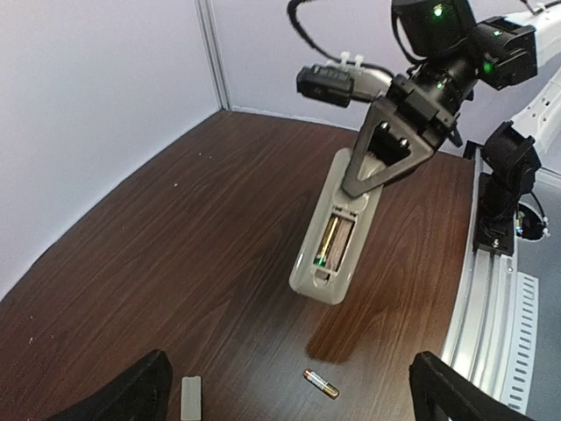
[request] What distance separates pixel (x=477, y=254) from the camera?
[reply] I'd estimate 37.3 cm.
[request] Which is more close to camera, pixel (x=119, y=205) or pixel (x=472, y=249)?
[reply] Going with pixel (x=472, y=249).
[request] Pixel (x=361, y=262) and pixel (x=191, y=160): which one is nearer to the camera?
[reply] Pixel (x=361, y=262), by the look of it.
